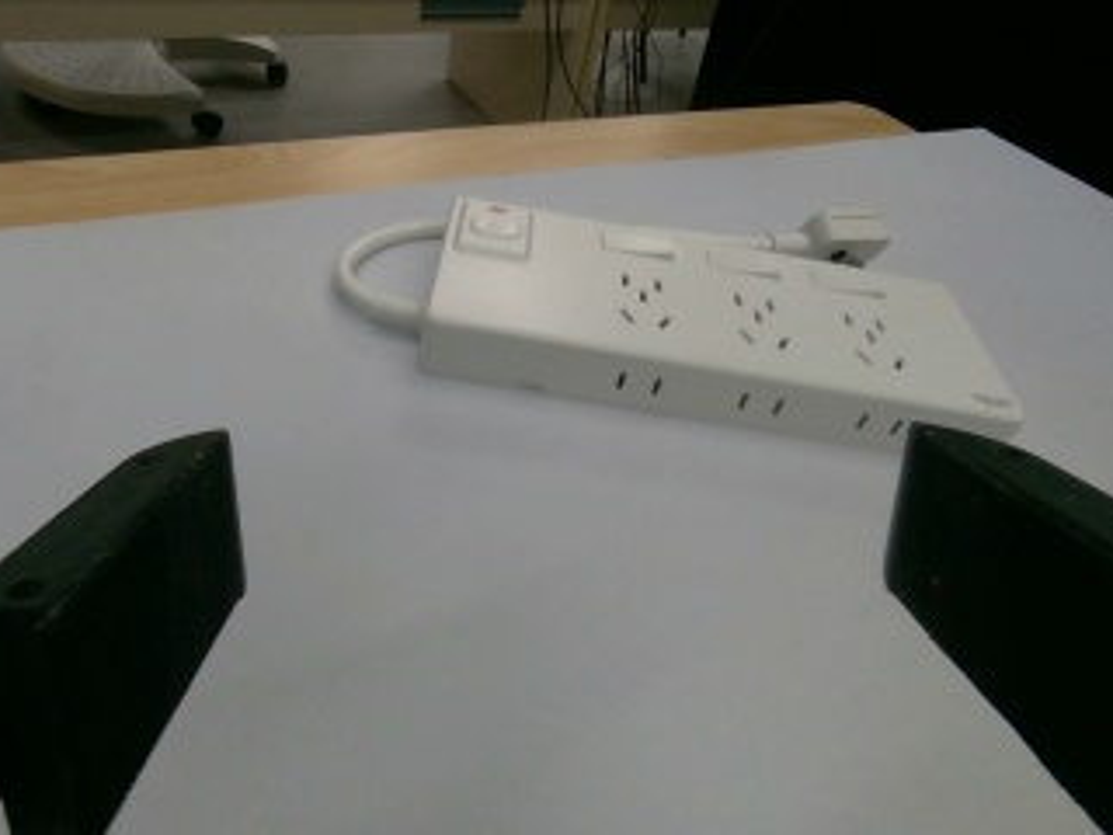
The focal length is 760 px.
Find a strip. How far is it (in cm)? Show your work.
Position in the image: (711, 328)
Opposite edges: (349, 247), (985, 349)
Span in the image = √((985 − 349)² + (349 − 247)²) = 644 px
Actual span ≈ 25.1 cm
Depth = focal length × actual span ÷ span in the image = 760 × 25.1 ÷ 644 = 29.6 cm
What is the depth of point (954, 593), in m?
0.085
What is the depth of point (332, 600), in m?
0.198
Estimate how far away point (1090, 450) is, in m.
0.291
